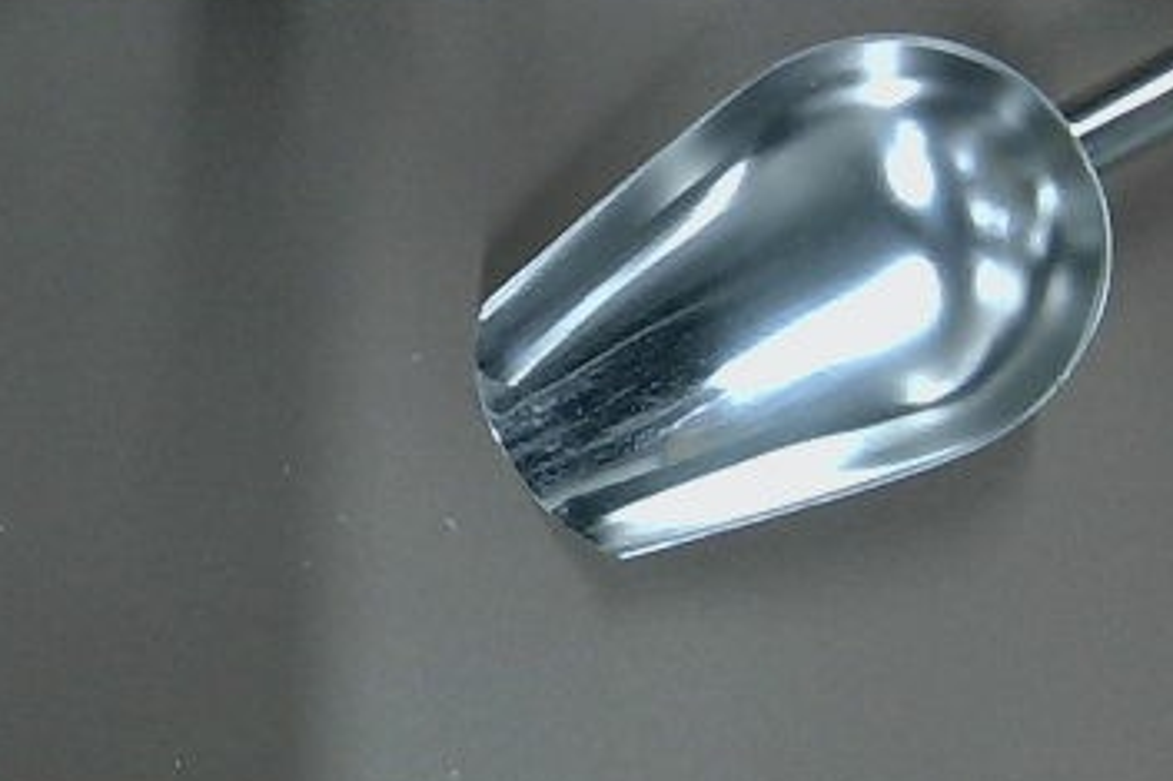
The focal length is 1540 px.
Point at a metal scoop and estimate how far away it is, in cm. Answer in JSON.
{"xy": [849, 277], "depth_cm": 35.7}
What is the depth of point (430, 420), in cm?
38.7
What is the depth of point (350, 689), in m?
0.389
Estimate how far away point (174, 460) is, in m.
0.390
